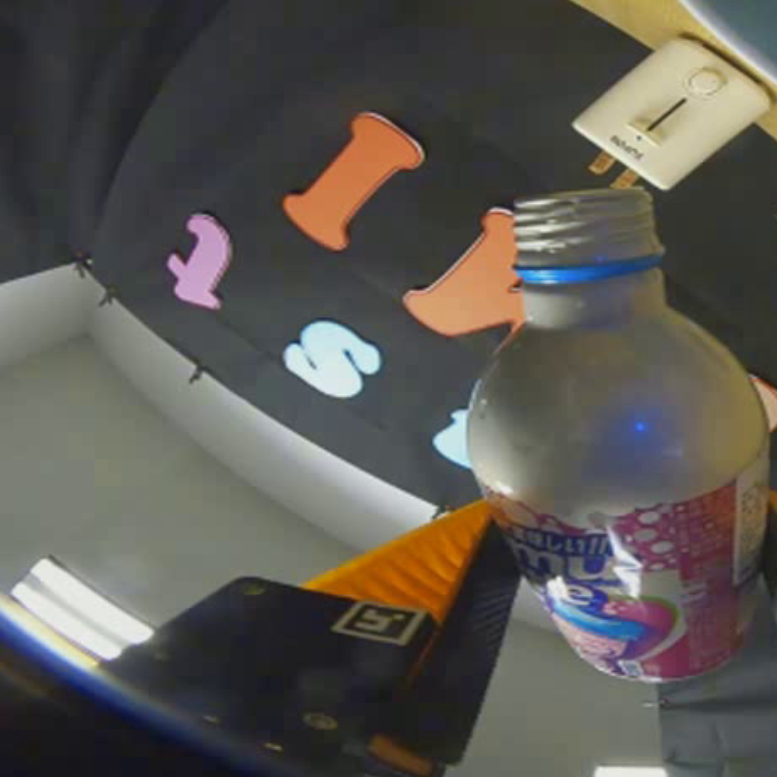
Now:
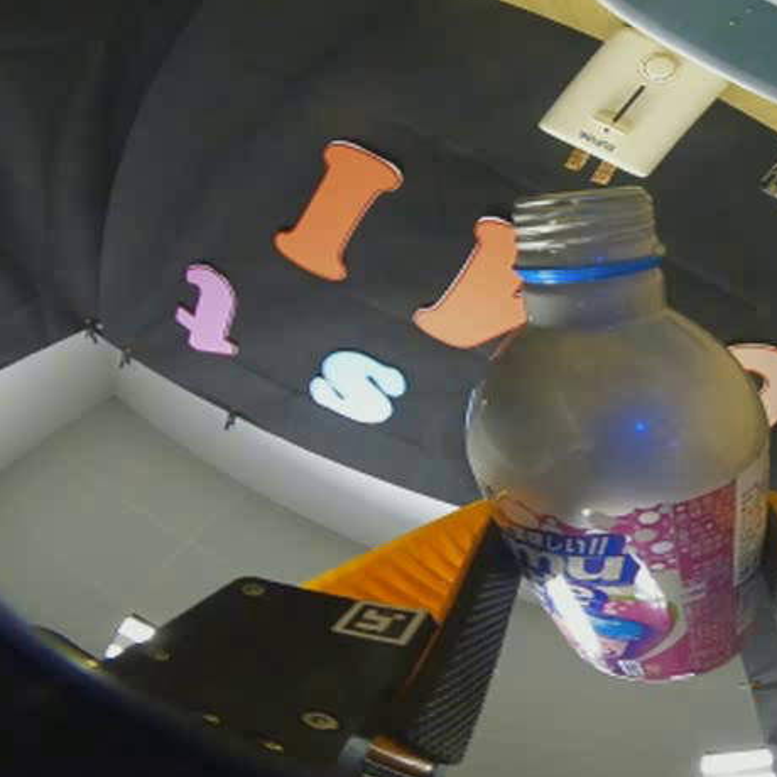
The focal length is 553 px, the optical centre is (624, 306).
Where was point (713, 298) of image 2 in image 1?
[705, 321]
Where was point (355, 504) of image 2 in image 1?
[303, 476]
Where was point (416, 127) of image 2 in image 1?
[448, 110]
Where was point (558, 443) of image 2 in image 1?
moved
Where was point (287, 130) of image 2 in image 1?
[321, 95]
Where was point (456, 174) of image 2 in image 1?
[477, 162]
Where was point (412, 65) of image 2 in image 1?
[456, 46]
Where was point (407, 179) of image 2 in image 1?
[428, 160]
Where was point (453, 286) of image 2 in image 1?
[450, 272]
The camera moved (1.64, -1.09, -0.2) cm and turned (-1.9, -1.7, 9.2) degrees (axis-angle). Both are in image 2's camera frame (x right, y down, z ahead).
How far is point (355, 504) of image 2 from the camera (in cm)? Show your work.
Match in image 1: (303, 476)
Lens distortion: too large to triangulate
Depth ≈ 139.2 cm
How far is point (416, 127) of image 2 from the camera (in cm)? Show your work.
Match in image 1: (448, 110)
Lens distortion: too large to triangulate
Depth ≈ 76.4 cm
